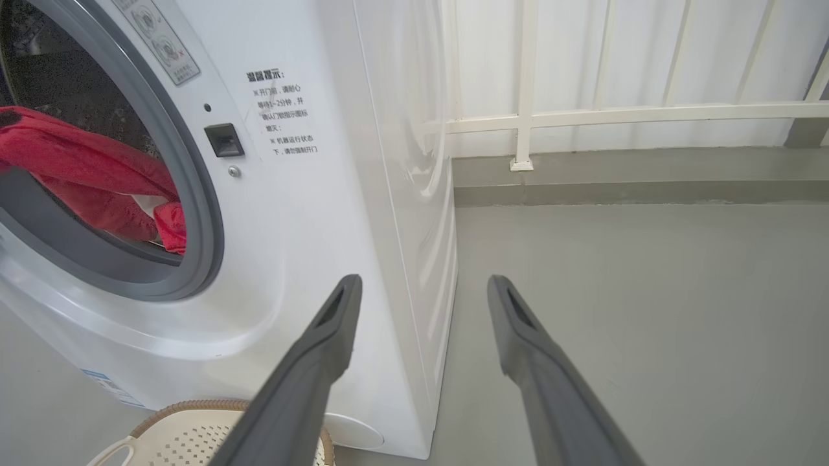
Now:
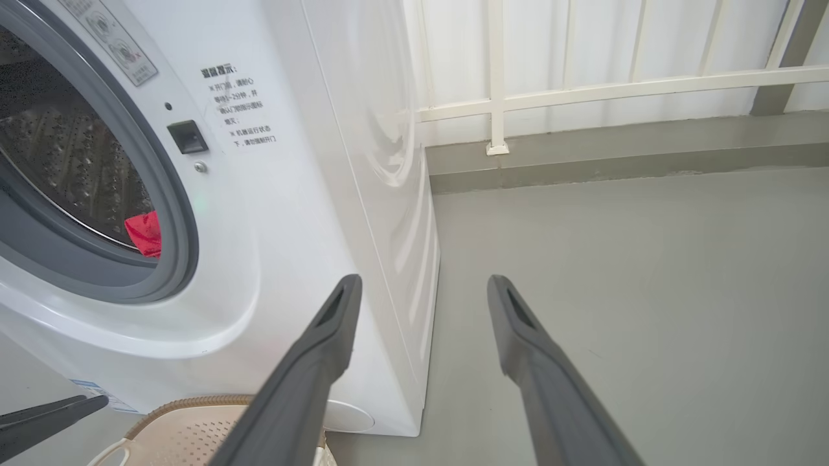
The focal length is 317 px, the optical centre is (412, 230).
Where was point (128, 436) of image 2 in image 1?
[134, 434]
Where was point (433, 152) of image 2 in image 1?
[457, 164]
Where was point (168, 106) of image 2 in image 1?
[207, 107]
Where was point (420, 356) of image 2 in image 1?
[435, 376]
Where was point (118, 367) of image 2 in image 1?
[131, 362]
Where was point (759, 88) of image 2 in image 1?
[795, 120]
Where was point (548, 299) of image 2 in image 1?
[569, 324]
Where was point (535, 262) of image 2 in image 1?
[556, 284]
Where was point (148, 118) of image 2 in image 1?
[185, 118]
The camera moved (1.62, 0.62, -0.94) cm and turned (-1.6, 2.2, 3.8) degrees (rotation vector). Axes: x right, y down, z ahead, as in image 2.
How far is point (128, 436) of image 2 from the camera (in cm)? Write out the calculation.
Match in image 1: (134, 434)
Lens distortion: too large to triangulate
Estimated depth ≈ 38.0 cm
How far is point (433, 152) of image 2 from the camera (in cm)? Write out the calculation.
Match in image 1: (457, 164)
Lens distortion: small
With the camera's turn undone = (457, 164) rotated by (1.6, -2.2, -3.8) degrees = (440, 153)
Shift in x = 440 − 433 = 7 px, too small to triangulate
Estimated depth ≈ 107.5 cm
